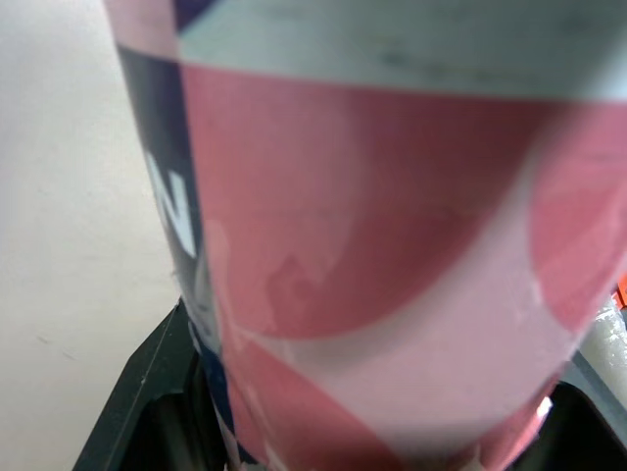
What's the depth to pixel (x=250, y=233) in m? Answer: 0.053
I need to know: is pixel (x=176, y=338) over 0.2 meters from the camera? (Y/N) Answer: N.
What's the distance to pixel (x=460, y=280) from the camera position in m? Answer: 0.052
More than 0.03 meters between the camera and pixel (x=175, y=371)? (Y/N) Answer: Y.
